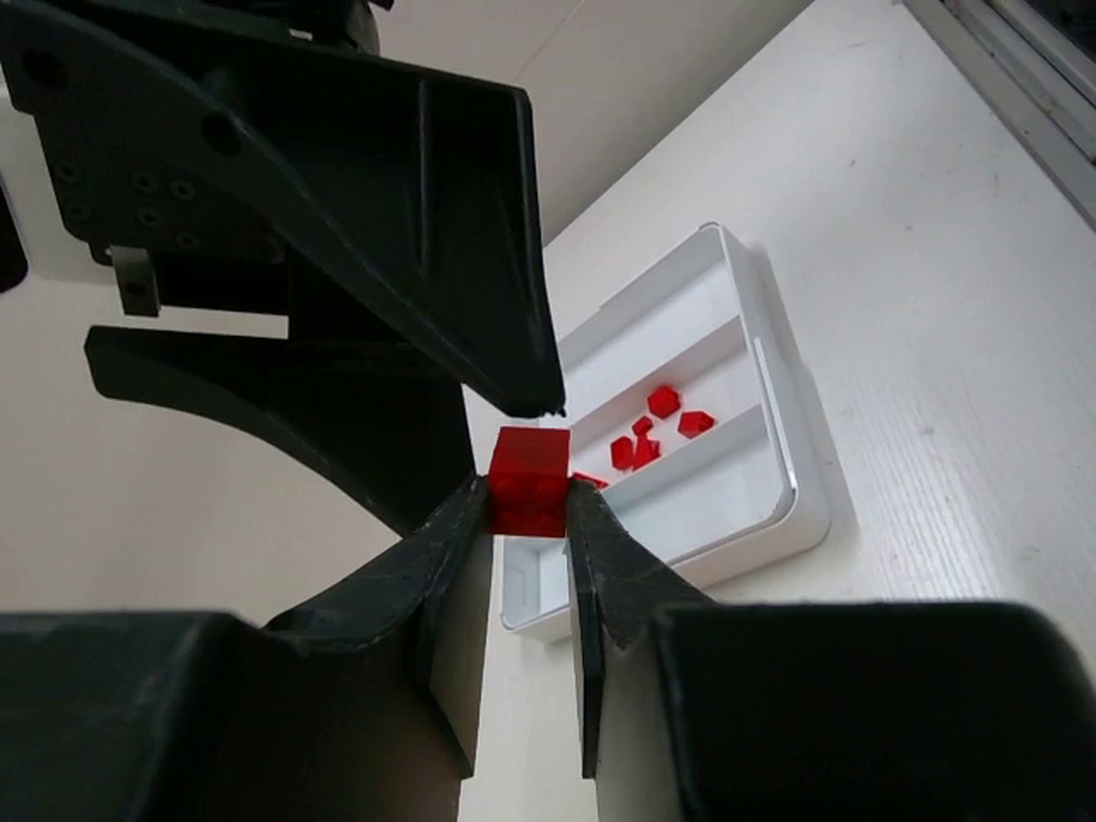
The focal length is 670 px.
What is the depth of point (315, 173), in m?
0.135
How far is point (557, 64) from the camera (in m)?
0.695
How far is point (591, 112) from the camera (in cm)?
73.6
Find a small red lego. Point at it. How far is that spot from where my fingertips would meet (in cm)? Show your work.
Where the fingertips would meet: at (526, 493), depth ≈ 14.9 cm
Small red lego: at (530, 476), depth ≈ 13.3 cm
Ahead = object depth − fingertip depth = 13.3 − 14.9 = -1.6 cm
Right of the fingertips ≈ 0.1 cm
Down from the fingertips ≈ -0.5 cm
Distance = √(ahead² + right² + down²) = √((-1.6)² + 0.1² + (-0.5)²) = 1.7 cm
